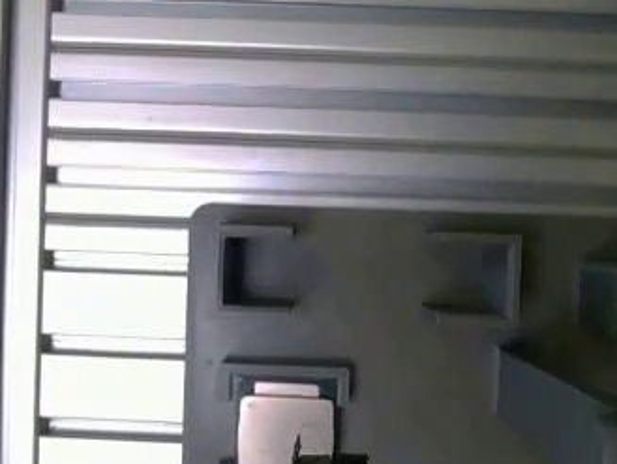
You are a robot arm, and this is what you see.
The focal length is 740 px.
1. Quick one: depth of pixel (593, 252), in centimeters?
The range from the camera to pixel (593, 252) is 34.5 centimeters.
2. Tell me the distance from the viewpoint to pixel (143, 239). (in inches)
From the lens, pixel (143, 239) is about 13.6 inches away.
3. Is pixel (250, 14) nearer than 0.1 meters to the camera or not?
no
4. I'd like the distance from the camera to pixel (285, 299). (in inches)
Along the camera's viewing axis, pixel (285, 299) is 13.4 inches out.
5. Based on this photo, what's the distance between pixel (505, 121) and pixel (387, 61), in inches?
In the real scene, pixel (505, 121) and pixel (387, 61) are separated by 2.4 inches, point to point.
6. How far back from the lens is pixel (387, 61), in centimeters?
Relative to the camera, pixel (387, 61) sits at a depth of 34.7 centimeters.
